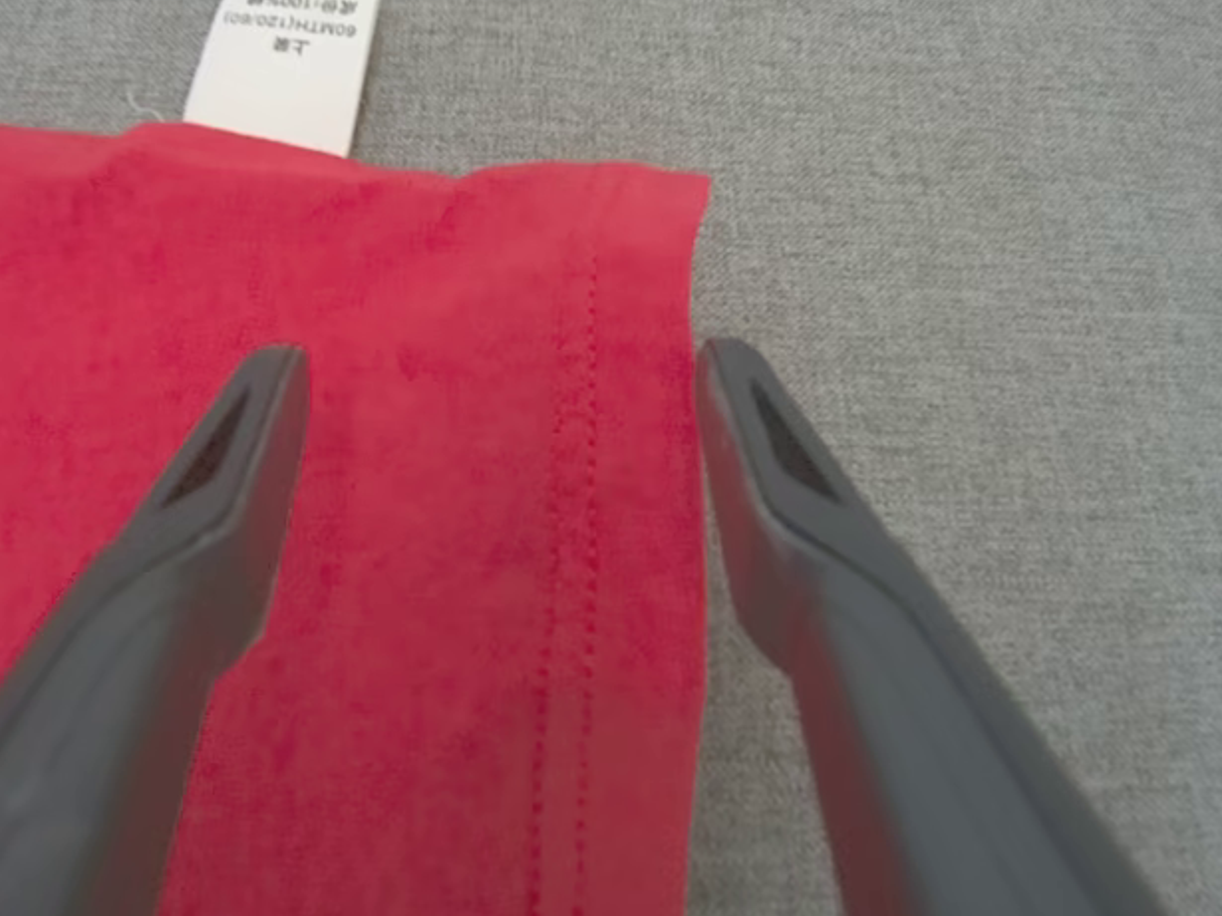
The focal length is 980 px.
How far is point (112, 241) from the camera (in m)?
0.151
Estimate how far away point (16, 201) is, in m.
0.153
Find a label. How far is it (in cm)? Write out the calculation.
Pixel: (287, 62)
Edges: (207, 32), (368, 68)
Size in the image = sqrt((368 - 207)^2 + (68 - 32)^2) = 165 px
Real size ≈ 2.9 cm
Depth = focal length * real size / size in the image = 980 * 2.9 / 165 = 17.2 cm
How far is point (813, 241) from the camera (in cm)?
15.9
